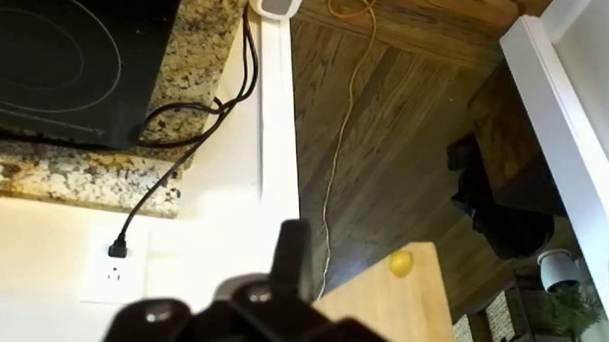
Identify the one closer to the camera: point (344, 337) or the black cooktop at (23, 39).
Of point (344, 337) and the black cooktop at (23, 39), the shallower in depth is point (344, 337).
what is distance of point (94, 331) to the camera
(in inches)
The range from the camera to point (94, 331) is 30.7 inches.
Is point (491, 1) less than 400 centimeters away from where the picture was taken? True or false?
True
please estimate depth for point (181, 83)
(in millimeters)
In camera coordinates, point (181, 83) has a depth of 847 millimeters.
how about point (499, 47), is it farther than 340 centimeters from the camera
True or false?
False
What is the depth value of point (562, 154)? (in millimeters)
Measured from the camera, point (562, 154) is 1632 millimeters away.
